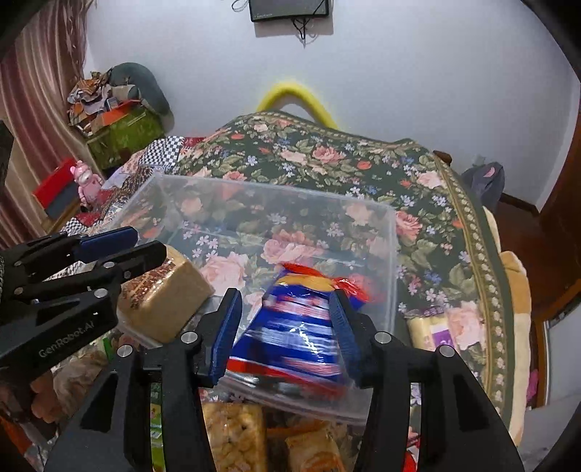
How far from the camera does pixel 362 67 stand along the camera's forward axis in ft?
2.828

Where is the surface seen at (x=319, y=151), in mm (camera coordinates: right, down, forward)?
(72, -184, 432)

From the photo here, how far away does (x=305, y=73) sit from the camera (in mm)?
972

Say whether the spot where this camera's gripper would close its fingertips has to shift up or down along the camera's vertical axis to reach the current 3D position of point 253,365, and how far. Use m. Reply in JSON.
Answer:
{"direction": "down", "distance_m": 0.039}

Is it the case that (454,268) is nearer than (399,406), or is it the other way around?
(399,406)

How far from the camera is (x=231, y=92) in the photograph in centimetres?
113.0

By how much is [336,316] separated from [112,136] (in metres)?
1.573

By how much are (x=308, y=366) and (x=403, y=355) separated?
6.9 centimetres

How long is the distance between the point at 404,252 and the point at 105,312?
0.282m

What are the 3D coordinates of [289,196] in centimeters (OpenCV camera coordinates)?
(0.5, -3.9, 19.1)

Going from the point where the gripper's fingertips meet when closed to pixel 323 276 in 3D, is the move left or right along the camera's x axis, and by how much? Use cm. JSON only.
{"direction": "right", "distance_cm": 2.8}

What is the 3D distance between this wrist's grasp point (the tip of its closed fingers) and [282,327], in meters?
0.019

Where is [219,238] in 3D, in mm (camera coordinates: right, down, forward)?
(-74, -3, 252)

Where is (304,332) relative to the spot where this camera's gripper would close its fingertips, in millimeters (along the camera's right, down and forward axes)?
(11, 20, 2)

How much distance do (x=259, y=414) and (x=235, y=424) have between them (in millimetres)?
18

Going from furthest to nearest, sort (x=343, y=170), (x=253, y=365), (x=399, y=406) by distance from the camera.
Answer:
(x=343, y=170) > (x=253, y=365) > (x=399, y=406)

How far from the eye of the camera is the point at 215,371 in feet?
0.214

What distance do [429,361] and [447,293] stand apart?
0.186 metres

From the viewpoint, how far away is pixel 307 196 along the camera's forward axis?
0.606ft

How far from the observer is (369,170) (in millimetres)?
383

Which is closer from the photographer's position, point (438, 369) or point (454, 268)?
point (438, 369)

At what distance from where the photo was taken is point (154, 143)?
78.6cm

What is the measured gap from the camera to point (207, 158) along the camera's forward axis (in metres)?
0.398

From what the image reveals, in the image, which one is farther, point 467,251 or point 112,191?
point 112,191

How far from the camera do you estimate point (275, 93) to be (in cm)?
108.5

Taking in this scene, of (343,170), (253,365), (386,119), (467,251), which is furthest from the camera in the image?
(386,119)

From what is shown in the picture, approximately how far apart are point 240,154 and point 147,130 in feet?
4.574
